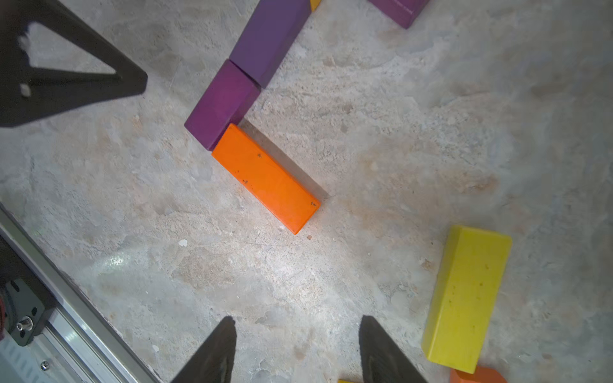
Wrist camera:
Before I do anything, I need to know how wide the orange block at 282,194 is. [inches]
About 1.2 in

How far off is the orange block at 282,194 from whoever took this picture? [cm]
About 16.2 cm

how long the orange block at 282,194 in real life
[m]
About 0.091 m

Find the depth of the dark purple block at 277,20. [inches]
About 6.0 in

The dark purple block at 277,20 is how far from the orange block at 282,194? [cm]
About 11.6 cm

